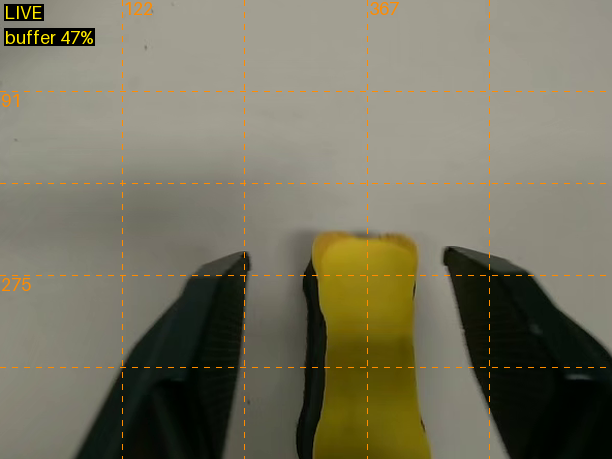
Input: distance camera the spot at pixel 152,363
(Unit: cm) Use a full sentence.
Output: Seen from the camera, the spot at pixel 152,363 lies at a depth of 6.3 centimeters.
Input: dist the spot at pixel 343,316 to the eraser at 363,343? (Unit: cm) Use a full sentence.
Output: The spot at pixel 343,316 and the eraser at 363,343 sit about 1.0 centimeters from each other.
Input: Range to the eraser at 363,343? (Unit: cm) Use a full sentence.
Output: From the viewpoint of this photo, the eraser at 363,343 is 12.1 centimeters away.
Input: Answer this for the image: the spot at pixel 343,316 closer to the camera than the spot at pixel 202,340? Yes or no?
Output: no
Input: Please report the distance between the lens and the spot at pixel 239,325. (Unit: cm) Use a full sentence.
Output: From where the picture was taken, the spot at pixel 239,325 is about 9.2 centimeters away.
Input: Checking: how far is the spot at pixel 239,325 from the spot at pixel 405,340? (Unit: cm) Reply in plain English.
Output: Straight-line distance, the spot at pixel 239,325 to the spot at pixel 405,340: 5.6 centimeters.
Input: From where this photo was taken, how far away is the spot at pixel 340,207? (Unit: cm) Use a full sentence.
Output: The depth of the spot at pixel 340,207 is 15.7 centimeters.
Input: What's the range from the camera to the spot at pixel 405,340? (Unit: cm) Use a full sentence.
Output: The z-distance from the camera to the spot at pixel 405,340 is 12.3 centimeters.
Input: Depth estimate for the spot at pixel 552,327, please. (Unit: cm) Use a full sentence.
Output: Seen from the camera, the spot at pixel 552,327 lies at a depth of 6.7 centimeters.
